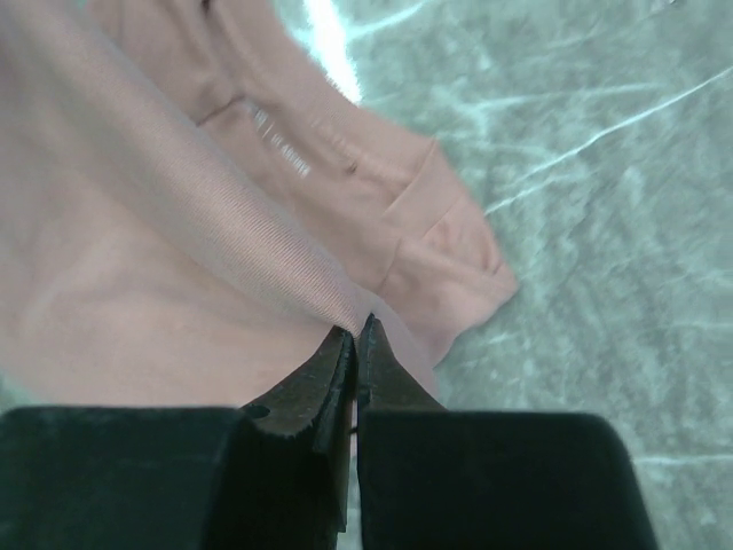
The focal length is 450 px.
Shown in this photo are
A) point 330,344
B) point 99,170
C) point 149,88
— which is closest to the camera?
point 330,344

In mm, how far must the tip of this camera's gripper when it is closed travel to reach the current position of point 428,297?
82

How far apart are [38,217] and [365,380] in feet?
0.690

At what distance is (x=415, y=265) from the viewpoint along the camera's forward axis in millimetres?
224

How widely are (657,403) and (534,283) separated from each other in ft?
0.319

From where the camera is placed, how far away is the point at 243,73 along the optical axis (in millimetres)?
226

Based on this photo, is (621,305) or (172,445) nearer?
(172,445)

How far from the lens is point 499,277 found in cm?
23.0

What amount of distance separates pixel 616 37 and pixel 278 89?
17.3 cm

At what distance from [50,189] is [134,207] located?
0.046 meters

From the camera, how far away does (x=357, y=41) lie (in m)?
0.226

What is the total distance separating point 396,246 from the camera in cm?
22.5

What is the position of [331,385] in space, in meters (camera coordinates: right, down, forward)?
(-0.009, 0.023, 0.090)

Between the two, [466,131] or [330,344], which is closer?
[330,344]

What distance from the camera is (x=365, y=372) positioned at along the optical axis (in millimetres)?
97

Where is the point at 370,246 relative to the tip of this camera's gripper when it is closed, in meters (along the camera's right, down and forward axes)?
(0.003, -0.031, 0.077)

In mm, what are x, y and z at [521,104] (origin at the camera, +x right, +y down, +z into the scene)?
(75, -85, 229)

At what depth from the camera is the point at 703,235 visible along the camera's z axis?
23.5cm

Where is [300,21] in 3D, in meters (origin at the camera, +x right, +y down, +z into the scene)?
(-0.038, -0.126, 0.224)

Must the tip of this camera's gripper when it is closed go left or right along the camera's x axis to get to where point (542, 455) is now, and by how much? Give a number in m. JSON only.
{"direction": "right", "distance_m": 0.017}

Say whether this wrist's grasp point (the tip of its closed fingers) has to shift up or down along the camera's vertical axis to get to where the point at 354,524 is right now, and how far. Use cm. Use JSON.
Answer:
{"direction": "down", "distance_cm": 2.1}

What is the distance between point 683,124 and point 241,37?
229 mm

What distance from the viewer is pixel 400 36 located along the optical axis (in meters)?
0.225

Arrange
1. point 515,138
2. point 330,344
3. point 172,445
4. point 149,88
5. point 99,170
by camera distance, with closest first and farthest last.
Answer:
point 172,445 → point 330,344 → point 149,88 → point 99,170 → point 515,138

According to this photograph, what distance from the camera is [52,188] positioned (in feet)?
0.706

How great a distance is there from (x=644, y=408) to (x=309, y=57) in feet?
0.845
